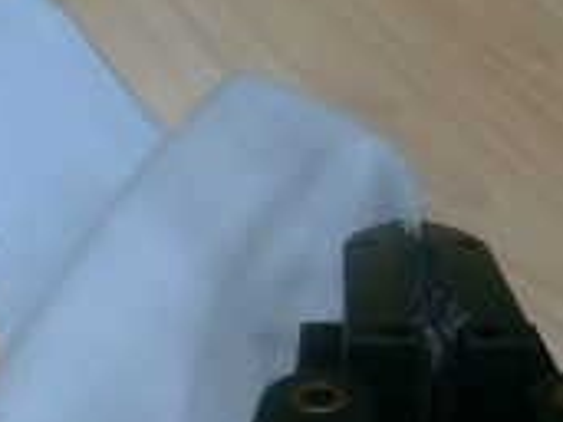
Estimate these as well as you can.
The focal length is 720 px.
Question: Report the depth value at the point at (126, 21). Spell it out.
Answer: twenty-four centimetres

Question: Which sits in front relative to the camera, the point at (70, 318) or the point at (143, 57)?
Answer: the point at (70, 318)

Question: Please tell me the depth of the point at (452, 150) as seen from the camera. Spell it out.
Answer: twenty-four centimetres

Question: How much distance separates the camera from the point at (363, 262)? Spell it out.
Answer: ten centimetres

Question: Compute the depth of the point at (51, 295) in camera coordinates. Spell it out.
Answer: twenty centimetres

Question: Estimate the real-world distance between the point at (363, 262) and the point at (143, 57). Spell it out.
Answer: sixteen centimetres

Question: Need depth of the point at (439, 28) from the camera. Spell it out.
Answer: twenty-six centimetres

